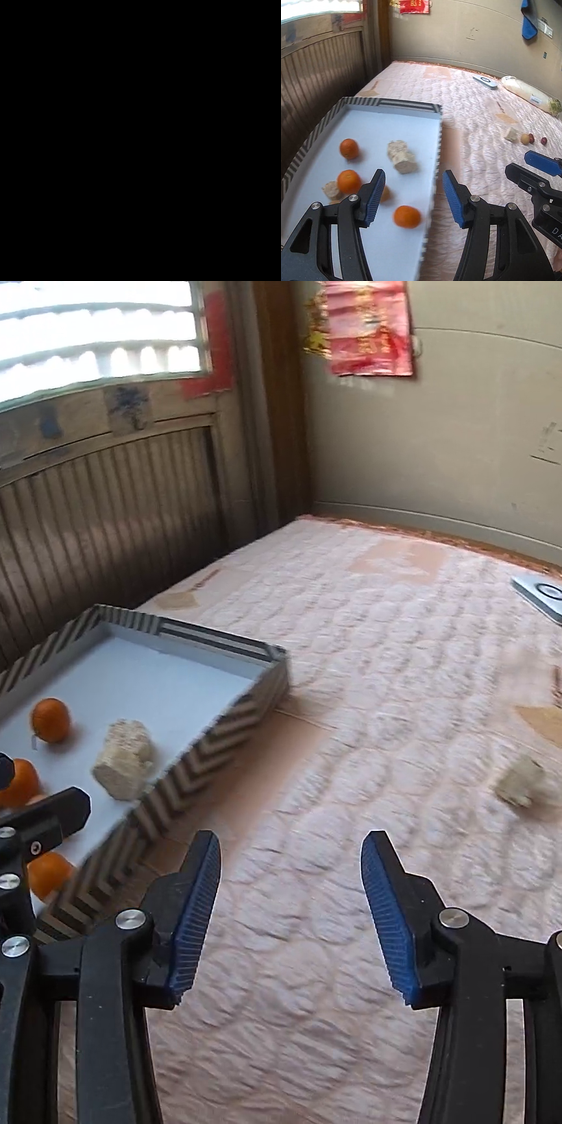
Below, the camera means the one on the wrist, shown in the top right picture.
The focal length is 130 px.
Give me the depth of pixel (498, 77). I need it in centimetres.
54.1 cm
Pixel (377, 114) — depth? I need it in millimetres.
270 mm
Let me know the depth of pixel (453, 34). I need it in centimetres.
55.2 cm
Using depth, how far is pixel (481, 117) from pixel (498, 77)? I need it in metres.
0.444 m
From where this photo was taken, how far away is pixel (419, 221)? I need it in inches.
4.9 in
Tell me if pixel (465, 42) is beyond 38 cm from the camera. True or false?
true
